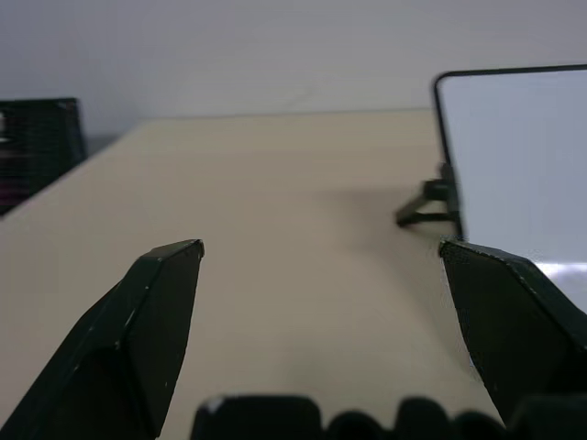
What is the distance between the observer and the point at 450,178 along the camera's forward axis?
0.238 meters

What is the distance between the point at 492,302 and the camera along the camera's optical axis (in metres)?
0.079

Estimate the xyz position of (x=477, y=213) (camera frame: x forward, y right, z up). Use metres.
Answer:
(0.229, 0.117, 0.005)

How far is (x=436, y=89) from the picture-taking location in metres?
0.260

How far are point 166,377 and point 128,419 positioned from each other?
0.41 inches

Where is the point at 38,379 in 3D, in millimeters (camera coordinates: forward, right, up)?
(56, -40, -25)

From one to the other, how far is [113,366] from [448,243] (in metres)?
0.087

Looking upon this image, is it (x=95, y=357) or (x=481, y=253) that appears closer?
(x=95, y=357)

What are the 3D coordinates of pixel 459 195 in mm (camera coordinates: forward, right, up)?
(234, 107, 17)

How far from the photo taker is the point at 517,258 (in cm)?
7.7

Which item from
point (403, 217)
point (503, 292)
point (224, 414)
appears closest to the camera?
point (224, 414)

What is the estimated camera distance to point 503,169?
240 millimetres

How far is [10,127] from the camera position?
764 millimetres

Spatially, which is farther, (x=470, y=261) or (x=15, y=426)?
(x=470, y=261)

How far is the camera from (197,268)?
9.9 centimetres

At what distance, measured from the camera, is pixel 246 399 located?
0.165 ft

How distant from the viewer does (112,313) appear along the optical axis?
0.063 m

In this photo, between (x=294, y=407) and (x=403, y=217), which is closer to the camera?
(x=294, y=407)

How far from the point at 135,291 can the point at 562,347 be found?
0.076 m

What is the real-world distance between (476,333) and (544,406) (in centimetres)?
4.0

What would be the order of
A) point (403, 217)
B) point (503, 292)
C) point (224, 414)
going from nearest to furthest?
point (224, 414) < point (503, 292) < point (403, 217)
